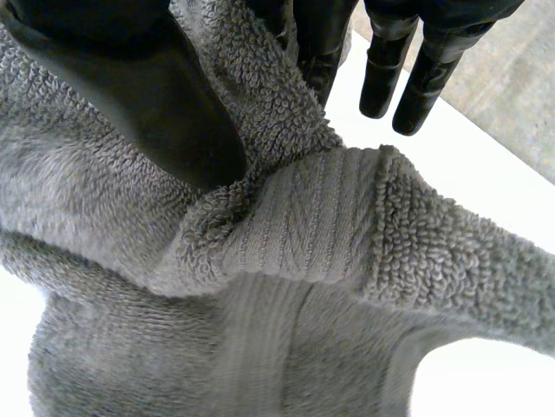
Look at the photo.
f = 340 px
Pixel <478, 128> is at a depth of 631mm.
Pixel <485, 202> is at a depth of 437mm.
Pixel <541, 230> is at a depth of 446mm.
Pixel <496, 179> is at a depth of 500mm.
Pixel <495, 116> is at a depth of 611mm.
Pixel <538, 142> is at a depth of 569mm.
